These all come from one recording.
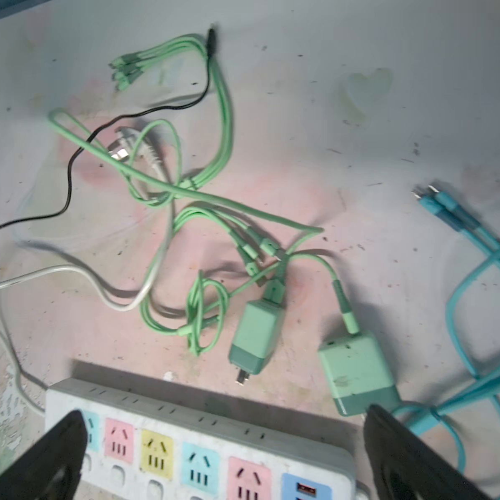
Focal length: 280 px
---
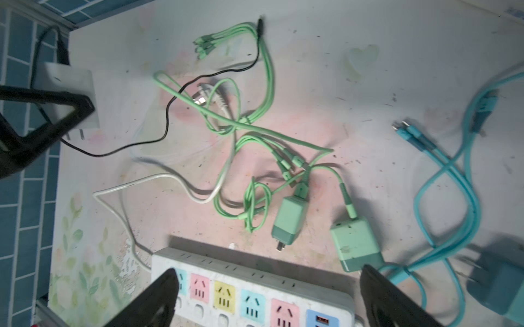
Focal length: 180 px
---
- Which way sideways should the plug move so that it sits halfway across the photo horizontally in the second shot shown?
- left
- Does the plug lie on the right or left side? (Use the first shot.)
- right
